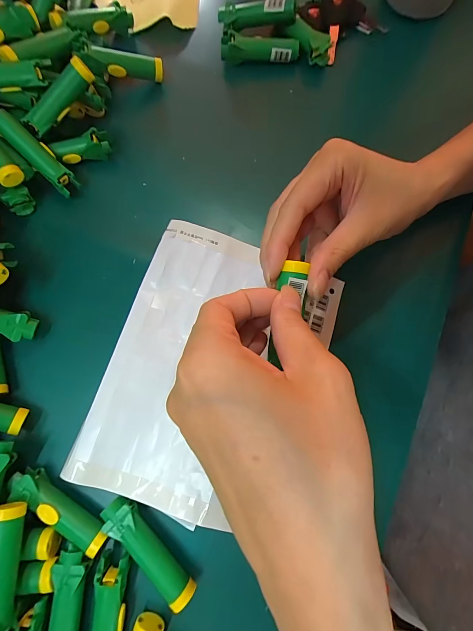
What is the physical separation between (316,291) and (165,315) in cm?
12.1

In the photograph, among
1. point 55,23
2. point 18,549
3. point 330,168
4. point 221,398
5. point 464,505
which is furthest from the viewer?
point 55,23

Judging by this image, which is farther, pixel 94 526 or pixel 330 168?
pixel 94 526

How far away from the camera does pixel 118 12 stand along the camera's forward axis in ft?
1.063

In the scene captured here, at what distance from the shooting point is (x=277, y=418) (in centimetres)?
10.5

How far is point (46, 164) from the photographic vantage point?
0.906ft

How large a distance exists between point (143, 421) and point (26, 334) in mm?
117

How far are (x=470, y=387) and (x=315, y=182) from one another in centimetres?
24.0

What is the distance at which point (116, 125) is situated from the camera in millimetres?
332

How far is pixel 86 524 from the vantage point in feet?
0.725

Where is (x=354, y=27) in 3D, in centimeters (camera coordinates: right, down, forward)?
(12.5, -30.5, 33.3)

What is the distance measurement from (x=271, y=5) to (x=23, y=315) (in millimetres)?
365

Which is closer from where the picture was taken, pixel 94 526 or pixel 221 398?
pixel 221 398

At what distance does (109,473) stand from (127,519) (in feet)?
0.107

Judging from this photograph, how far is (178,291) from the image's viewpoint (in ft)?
0.818

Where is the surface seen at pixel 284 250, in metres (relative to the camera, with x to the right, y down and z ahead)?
(0.028, -0.038, 0.183)

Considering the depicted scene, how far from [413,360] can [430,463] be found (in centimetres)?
9.6

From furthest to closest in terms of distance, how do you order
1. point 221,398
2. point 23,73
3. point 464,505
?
point 23,73, point 464,505, point 221,398

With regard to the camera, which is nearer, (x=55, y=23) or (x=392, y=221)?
(x=392, y=221)

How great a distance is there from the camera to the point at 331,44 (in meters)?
0.313

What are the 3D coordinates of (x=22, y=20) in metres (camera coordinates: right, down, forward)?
(-0.188, -0.259, 0.276)

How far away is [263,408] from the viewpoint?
0.350 ft

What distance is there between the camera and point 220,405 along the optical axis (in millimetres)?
109
